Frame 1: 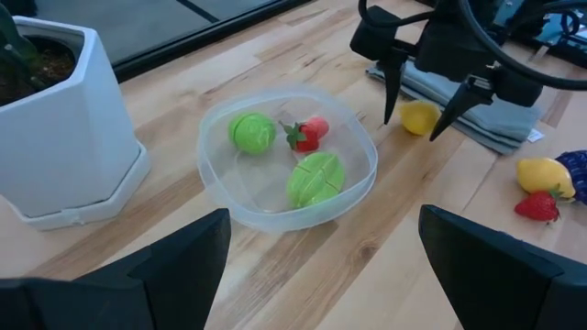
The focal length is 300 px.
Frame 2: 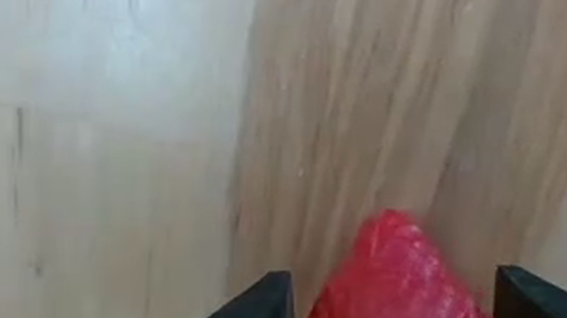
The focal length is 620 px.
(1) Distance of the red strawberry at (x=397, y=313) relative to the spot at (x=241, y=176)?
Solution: roughly 1.4 in
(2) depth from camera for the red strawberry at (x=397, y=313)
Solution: Depth: 3.7 in.
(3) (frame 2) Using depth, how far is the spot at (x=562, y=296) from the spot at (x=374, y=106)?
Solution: Close to 1.7 in.
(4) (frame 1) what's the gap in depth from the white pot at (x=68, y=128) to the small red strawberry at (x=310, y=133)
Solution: Depth difference is 5.0 in.
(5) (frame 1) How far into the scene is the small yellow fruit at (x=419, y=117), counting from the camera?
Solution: Close to 14.8 in.
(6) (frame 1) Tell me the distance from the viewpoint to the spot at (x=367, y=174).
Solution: 13.2 in, roughly.
